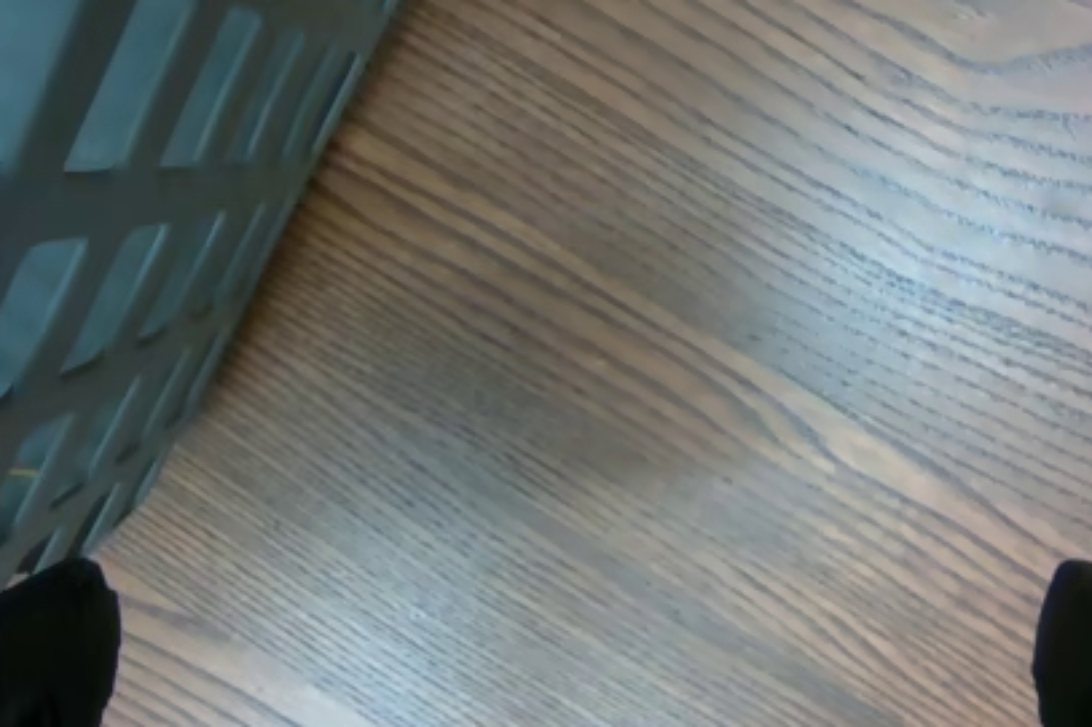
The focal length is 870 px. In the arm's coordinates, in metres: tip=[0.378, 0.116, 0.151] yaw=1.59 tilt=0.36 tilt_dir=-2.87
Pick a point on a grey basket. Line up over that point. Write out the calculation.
Grey basket: at (33, 207)
Going straight down, the gripper lands at: (613, 361)
Error right in the image ≈ -0.066 m
Error up in the image ≈ 0.043 m
Image right, in the arm's axes = (cos(yaw), sin(yaw)) = (cos(1.59), sin(1.59)) = (-0.019, 1.000)
Image up, in the arm's axes = (-sin(yaw), cos(yaw)) = (-1.000, -0.019)
Move = error right × image right + error up × image up = -0.066 × (-0.019, 1.000) + 0.043 × (-1.000, -0.019) = (-0.042, -0.067) m
New position = tip + move = (0.378, 0.116) + (-0.042, -0.067) = (0.336, 0.049) m
Distance to move = √((-0.042)² + (-0.067)²) = 0.079 m
Lined up to begin with (within 0.02 m)? 0.079 ≥ 0.02, so no
